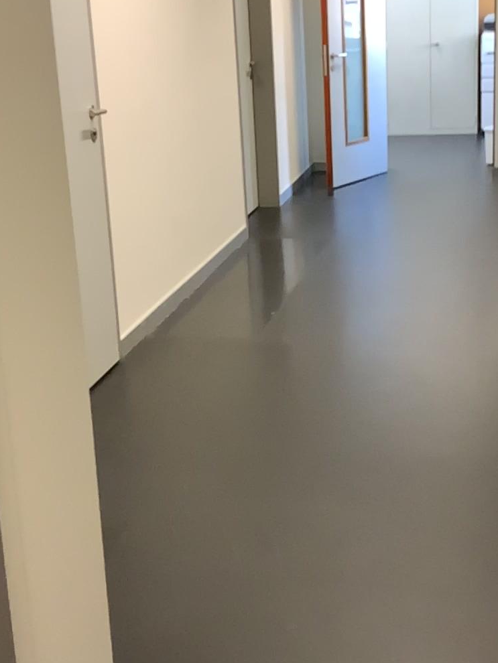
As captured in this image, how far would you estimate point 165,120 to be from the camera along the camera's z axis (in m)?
4.82

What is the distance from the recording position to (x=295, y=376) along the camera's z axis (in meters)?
4.04

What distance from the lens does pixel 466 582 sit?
2.56 metres

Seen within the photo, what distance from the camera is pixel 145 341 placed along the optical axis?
14.9ft

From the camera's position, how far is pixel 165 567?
273 centimetres

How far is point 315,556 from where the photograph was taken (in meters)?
2.74

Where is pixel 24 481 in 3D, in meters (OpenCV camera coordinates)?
(-0.32, 0.21, 1.56)

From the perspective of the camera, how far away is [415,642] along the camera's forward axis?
234 cm

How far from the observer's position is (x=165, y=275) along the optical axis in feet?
16.1

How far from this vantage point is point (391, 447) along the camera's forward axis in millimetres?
3369
